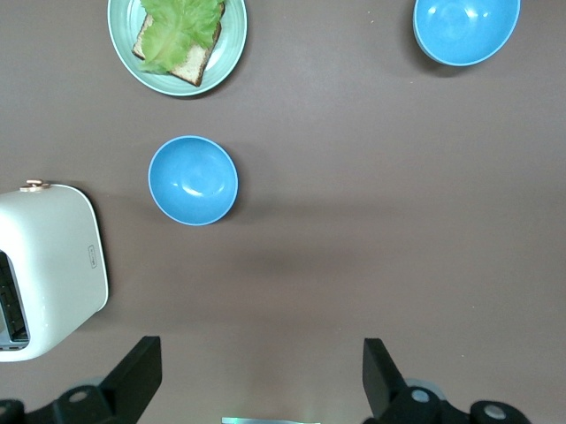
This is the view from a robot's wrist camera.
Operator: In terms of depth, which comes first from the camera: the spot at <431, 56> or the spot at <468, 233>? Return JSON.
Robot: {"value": "spot at <431, 56>"}
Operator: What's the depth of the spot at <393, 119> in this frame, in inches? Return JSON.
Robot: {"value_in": 20.8}
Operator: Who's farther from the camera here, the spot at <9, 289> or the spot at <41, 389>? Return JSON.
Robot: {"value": "spot at <41, 389>"}
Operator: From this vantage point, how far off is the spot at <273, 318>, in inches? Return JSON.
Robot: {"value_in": 24.3}
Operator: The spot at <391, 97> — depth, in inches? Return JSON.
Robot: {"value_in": 20.5}
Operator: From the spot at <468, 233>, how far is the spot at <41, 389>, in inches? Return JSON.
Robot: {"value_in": 33.6}
